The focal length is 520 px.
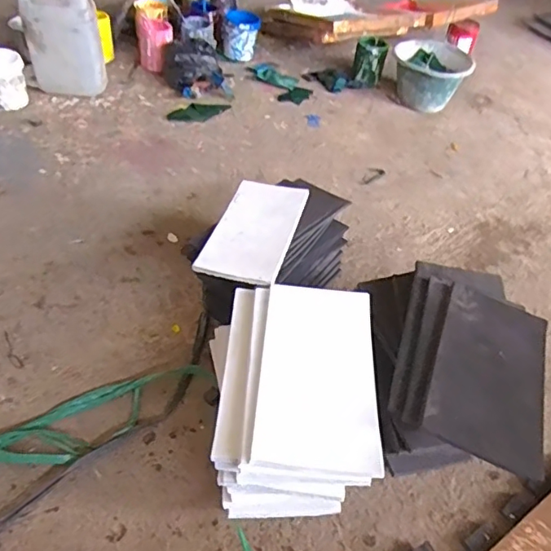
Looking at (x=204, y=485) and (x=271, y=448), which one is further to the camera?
(x=204, y=485)

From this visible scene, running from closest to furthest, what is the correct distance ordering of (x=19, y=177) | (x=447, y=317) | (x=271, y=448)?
(x=271, y=448) < (x=447, y=317) < (x=19, y=177)

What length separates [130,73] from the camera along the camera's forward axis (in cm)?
160.0

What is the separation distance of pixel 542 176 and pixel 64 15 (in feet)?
4.349

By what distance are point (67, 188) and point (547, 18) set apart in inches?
79.56

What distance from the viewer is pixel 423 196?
4.431ft

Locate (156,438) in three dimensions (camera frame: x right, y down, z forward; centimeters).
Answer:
(-19.3, 26.3, 84.3)

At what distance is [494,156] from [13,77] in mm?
1321

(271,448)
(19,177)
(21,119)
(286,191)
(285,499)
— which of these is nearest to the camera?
(271,448)

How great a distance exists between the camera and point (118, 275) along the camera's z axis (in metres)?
1.075

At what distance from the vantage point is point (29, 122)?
4.483 ft

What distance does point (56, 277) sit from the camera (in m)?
1.044

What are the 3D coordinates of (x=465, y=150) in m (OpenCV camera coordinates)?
(0.550, -0.362, 1.509)

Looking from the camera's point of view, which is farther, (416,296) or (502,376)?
(416,296)

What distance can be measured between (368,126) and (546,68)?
82.3cm

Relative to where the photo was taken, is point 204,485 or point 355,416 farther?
point 204,485

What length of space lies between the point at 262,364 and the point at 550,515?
50.3 centimetres

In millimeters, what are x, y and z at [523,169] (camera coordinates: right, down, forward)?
(698, -299, 1467)

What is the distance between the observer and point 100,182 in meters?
1.271

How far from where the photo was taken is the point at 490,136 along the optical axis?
1559mm

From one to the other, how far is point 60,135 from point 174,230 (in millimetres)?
450

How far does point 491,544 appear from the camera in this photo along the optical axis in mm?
762

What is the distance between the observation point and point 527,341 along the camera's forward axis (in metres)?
0.780
